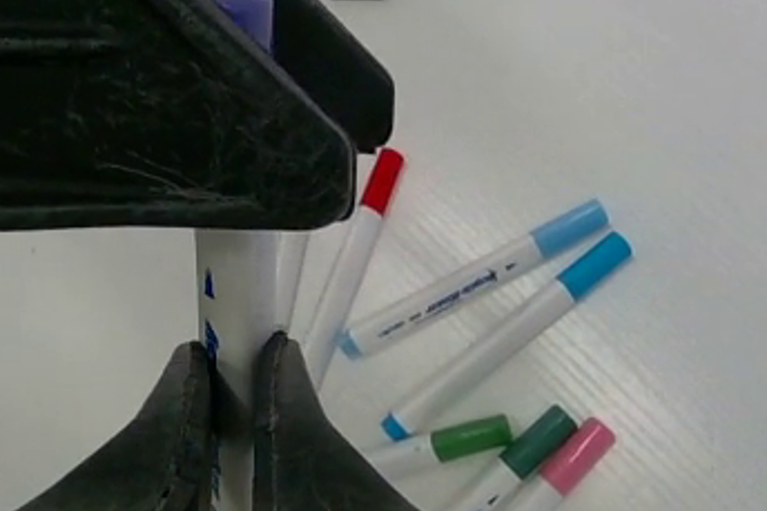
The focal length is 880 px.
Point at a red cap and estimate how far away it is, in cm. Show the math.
Position in the image: (578, 454)
Edge pixels: (551, 483), (605, 427)
Apparent size = sqrt((605 - 551)^2 + (483 - 427)^2) = 78 px
True size ≈ 2.9 cm
Depth = focal length * true size / apparent size = 880 * 2.9 / 78 = 32.7 cm
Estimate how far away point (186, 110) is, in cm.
11.2
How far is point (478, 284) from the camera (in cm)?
36.7
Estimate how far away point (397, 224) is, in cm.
39.3
